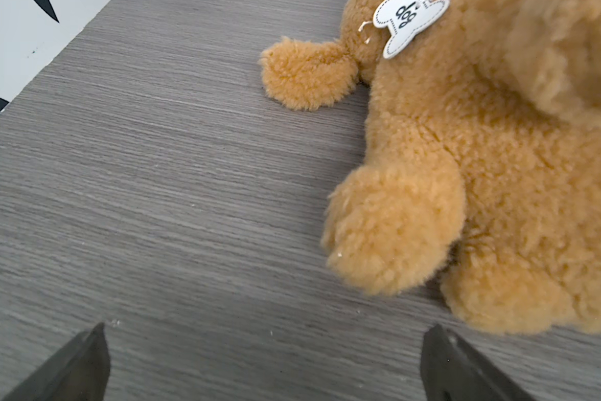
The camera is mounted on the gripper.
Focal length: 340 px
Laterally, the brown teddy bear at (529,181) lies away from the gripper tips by 104 millimeters to the right.
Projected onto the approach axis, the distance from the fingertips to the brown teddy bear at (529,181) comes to 50 millimeters.
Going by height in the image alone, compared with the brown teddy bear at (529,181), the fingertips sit lower.
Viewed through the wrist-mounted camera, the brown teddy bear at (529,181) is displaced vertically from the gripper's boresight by 22 millimeters up.
